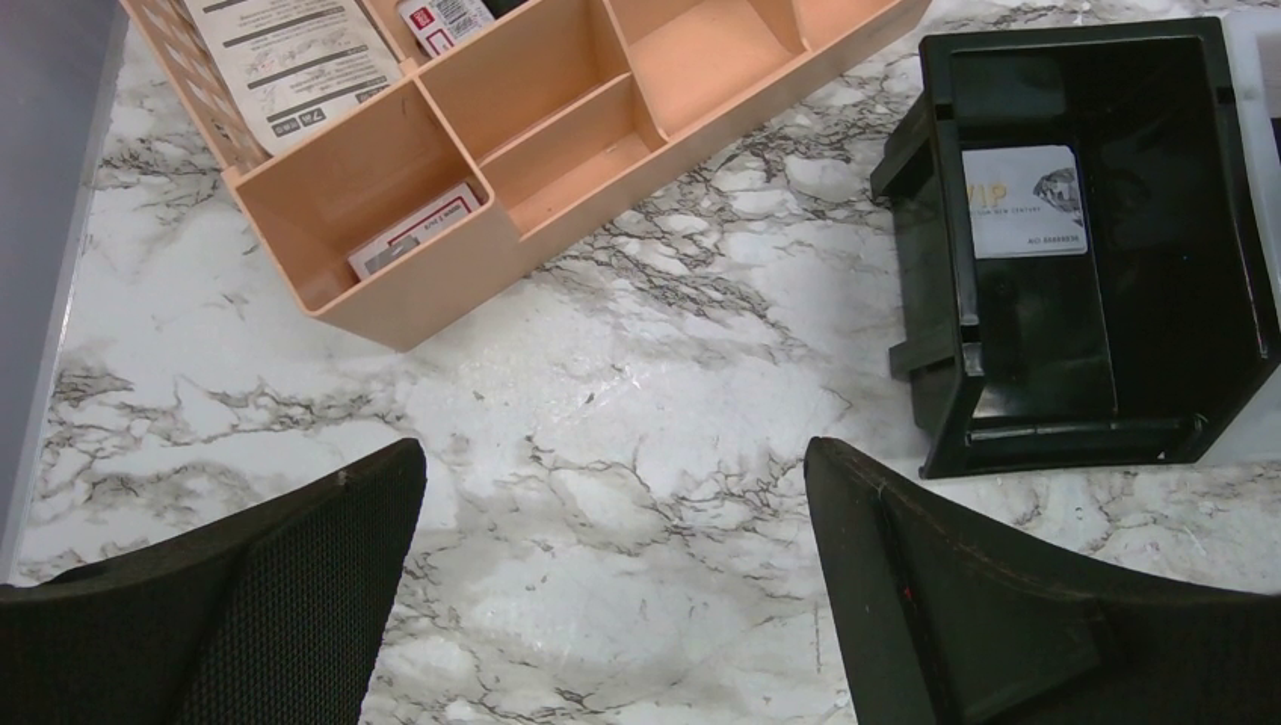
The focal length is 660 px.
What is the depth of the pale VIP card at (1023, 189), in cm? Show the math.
Real span ≈ 5.6 cm
Opposite edges: (1021, 148), (1028, 255)
Span in the image = √((1028 − 1021)² + (255 − 148)²) = 107 px
Depth = focal length × real span ÷ span in the image = 660 × 5.6 ÷ 107 = 34.5 cm
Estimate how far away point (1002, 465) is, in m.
0.279
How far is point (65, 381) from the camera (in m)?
0.331
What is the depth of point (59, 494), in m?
0.323
